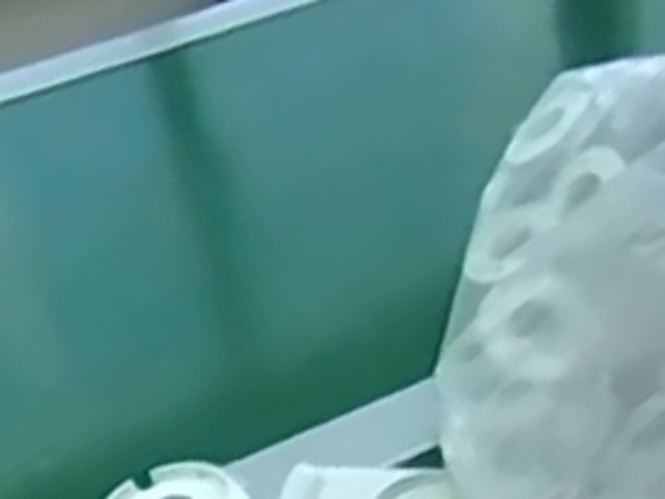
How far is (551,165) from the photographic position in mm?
607

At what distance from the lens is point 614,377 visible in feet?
1.589

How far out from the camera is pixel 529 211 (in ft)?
2.001

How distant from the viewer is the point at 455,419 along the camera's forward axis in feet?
1.725

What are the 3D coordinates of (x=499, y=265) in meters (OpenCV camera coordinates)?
(0.068, 0.006, 0.582)

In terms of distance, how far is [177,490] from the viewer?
1.978ft

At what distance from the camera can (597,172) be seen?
1.883 feet

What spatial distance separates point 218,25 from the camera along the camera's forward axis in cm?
211.9

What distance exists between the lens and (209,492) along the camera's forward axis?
1.949 ft

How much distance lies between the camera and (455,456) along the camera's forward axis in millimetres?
528
